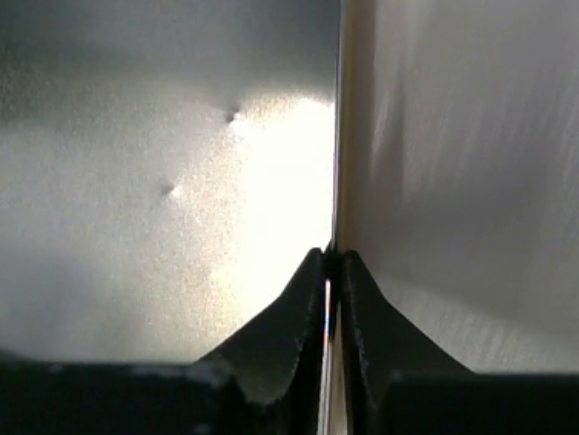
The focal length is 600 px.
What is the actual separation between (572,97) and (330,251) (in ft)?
0.211

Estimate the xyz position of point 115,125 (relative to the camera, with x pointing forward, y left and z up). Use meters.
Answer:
(0.176, 0.049, 0.027)

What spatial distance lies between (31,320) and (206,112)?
0.391ft

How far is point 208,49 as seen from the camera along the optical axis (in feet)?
0.500

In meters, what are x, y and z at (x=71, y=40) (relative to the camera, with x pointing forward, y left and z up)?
(0.174, 0.062, 0.050)

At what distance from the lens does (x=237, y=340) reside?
0.090 meters

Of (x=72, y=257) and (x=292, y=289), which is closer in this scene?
(x=292, y=289)

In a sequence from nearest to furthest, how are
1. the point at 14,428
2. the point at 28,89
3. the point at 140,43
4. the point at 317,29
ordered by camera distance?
the point at 14,428
the point at 317,29
the point at 140,43
the point at 28,89

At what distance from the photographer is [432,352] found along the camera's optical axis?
0.083 m

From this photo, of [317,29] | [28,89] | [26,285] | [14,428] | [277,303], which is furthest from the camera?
[26,285]

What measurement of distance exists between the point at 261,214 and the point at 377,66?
0.052 metres

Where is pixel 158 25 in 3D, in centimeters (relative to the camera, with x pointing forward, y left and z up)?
(15.7, 3.4, 5.0)

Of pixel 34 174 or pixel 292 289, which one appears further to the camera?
pixel 34 174

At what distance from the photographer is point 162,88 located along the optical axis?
164mm

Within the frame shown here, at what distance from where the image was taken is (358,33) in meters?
0.132

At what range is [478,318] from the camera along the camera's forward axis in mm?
142

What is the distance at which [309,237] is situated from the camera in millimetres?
157

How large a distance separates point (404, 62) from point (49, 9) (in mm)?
106

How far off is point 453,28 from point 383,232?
0.051m

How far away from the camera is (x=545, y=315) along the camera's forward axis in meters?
0.133

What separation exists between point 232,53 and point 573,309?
0.330 feet

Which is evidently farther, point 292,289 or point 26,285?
point 26,285

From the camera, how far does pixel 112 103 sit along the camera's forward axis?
17.4cm
